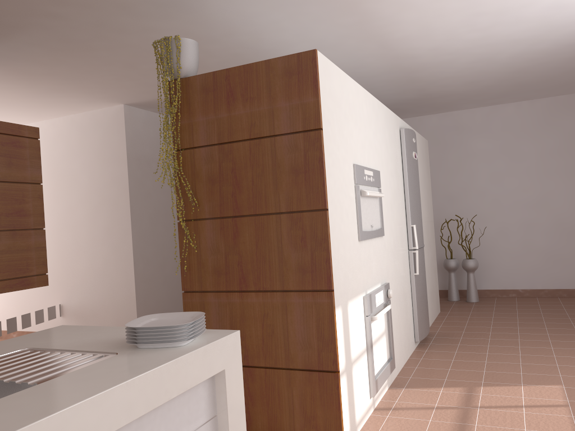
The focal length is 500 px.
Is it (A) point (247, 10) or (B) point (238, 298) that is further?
(A) point (247, 10)

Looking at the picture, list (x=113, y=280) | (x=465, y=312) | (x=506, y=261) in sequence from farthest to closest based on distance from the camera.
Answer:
(x=506, y=261), (x=465, y=312), (x=113, y=280)

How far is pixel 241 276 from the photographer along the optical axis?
2.66 meters

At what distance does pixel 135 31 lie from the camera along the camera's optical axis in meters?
3.33

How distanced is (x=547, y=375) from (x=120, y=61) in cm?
385

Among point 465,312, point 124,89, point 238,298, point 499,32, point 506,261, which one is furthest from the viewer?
point 506,261

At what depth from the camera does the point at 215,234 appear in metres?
2.72

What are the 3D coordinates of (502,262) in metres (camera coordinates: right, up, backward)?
(2.80, -0.62, -6.47)

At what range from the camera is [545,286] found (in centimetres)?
627

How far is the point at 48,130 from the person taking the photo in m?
5.61

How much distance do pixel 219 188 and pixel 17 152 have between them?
1.84 meters

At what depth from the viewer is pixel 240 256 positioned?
105 inches

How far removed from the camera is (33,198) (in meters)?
3.69

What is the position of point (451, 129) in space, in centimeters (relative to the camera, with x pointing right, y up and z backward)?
(221, 115, -671)

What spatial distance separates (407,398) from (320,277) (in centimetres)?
121

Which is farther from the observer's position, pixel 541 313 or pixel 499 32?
pixel 541 313

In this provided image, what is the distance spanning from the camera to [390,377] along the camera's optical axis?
3394 mm

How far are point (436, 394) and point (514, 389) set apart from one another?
496 mm

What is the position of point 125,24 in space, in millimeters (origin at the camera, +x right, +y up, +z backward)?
(-1044, 1233, -3210)

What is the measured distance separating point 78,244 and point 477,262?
4738 mm

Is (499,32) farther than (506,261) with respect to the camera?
No

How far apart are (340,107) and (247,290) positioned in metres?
1.13

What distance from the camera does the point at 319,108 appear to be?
8.08ft
